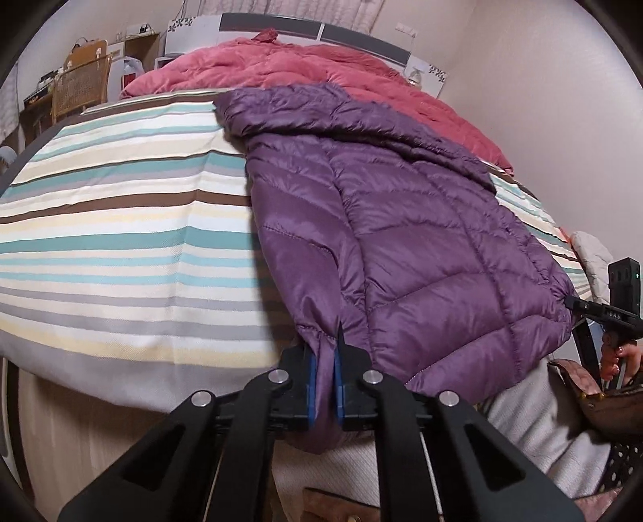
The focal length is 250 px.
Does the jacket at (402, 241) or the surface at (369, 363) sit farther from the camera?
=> The jacket at (402, 241) is farther.
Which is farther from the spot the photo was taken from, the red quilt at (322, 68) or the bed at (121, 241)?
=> It would be the red quilt.
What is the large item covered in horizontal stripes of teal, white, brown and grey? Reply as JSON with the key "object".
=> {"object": "bedding"}
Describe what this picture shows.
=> A black gripper pinches the end of a purple puffy garment spread over a bed with striped bedding, while a hand at the right holds another black device.
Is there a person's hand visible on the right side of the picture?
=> Yes, there is.
